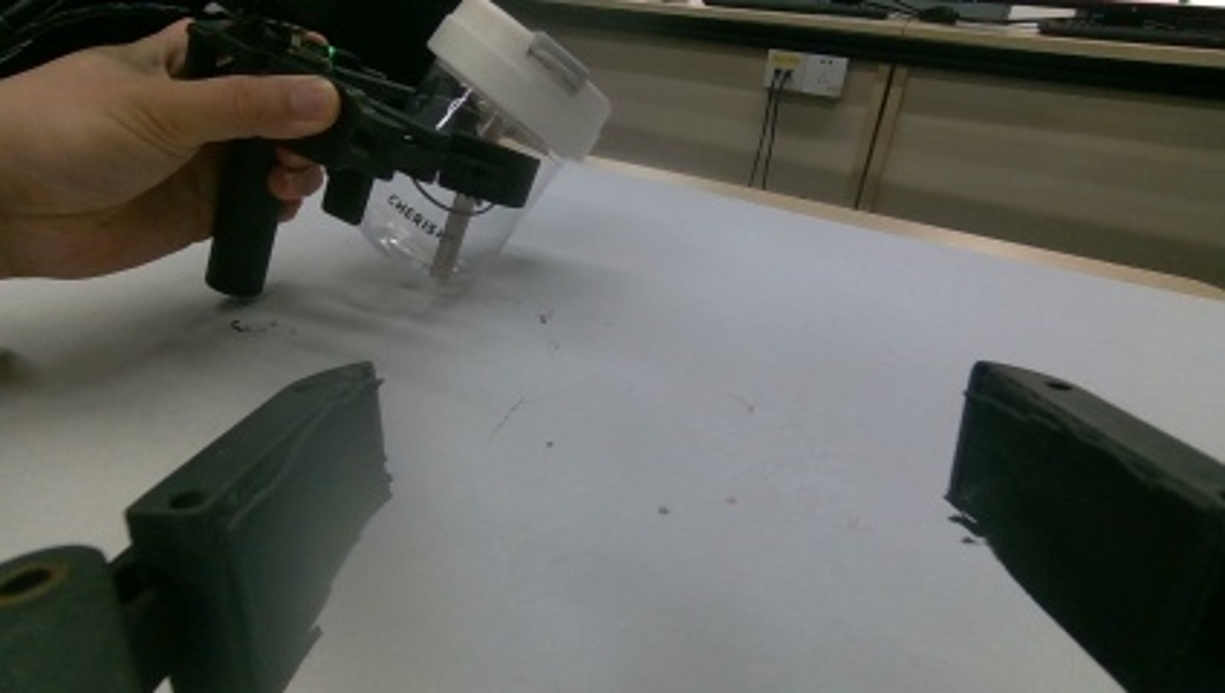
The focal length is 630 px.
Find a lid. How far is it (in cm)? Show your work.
Pixel: (504, 59)
Edges: (500, 107), (551, 40)
Apparent span = √((551 − 500)² + (107 − 40)²) = 84 px
True span ≈ 3.5 cm
Depth = focal length × true span / apparent span = 630 × 3.5 / 84 = 26.2 cm
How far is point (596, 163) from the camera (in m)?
0.588
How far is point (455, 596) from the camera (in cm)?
16.2
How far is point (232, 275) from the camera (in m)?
0.270
